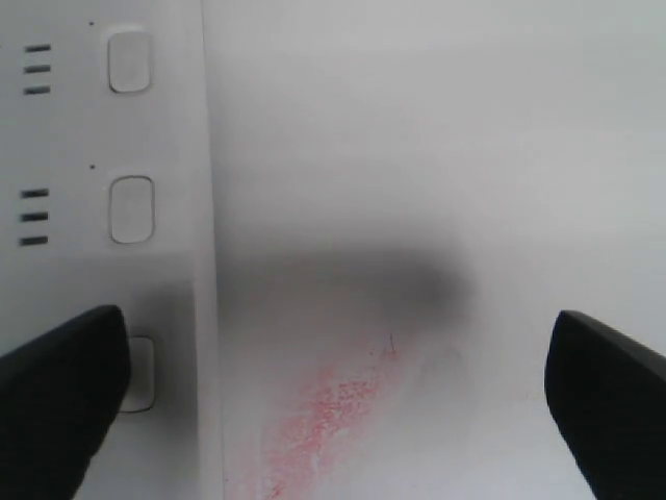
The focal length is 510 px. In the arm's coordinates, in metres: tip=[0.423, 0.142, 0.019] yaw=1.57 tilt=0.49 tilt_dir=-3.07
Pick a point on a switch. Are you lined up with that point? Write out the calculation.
Switch: pixel (132, 193)
Where the gripper would land: (338, 355)
Offset right in the picture ≈ -0.053 m
Offset up in the picture ≈ 0.043 m
Picture right, in the arm's axes = (cos(yaw), sin(yaw)) = (cos(1.57), sin(1.57)) = (0.001, 1.000)
Picture up, in the arm's axes = (-sin(yaw), cos(yaw)) = (-1.000, 0.001)
Move = offset right × picture right + offset up × picture up = -0.053 × (0.001, 1.000) + 0.043 × (-1.000, 0.001) = (-0.043, -0.053) m
New position = tip + move = (0.423, 0.142) + (-0.043, -0.053) = (0.380, 0.089) m
Length of the move = √((-0.043)² + (-0.053)²) = 0.068 m
Lined up (within 0.02 m)? 0.068 ≥ 0.02, so no
